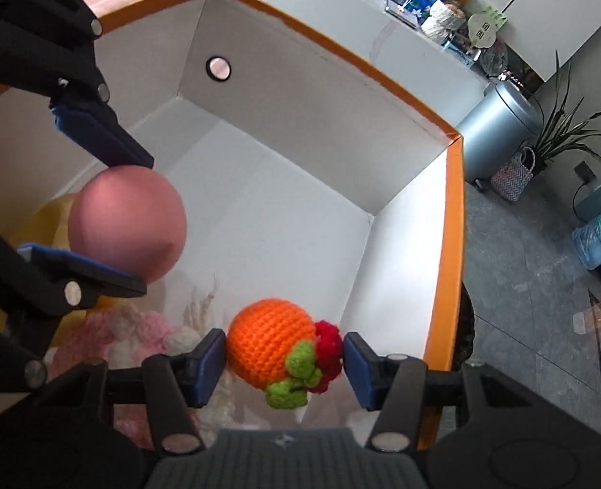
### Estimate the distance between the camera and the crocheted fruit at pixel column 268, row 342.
12.3 centimetres

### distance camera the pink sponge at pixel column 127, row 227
13.6 centimetres

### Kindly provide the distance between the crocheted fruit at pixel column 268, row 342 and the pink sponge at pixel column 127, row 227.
7.4 centimetres

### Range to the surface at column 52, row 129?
14.9 centimetres

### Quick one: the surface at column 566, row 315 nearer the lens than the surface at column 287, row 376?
no

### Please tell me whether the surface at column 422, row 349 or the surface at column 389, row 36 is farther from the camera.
the surface at column 389, row 36

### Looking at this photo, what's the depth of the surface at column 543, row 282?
129.6 centimetres

